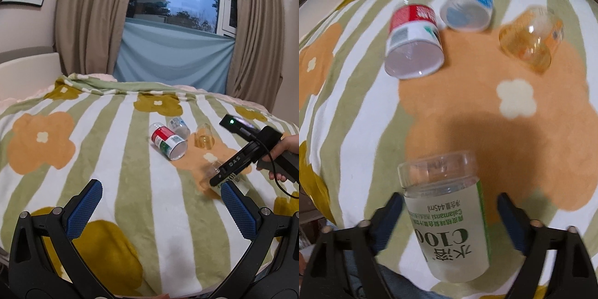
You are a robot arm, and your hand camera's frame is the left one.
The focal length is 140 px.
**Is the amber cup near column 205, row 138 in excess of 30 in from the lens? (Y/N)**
N

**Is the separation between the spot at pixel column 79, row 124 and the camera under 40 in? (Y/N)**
Y

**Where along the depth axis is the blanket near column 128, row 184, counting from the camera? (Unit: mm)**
318 mm

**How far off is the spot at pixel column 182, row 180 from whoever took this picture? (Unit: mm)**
338 mm

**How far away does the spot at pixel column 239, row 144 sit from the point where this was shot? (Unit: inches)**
19.1 in

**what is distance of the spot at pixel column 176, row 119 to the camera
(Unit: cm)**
48.0 cm

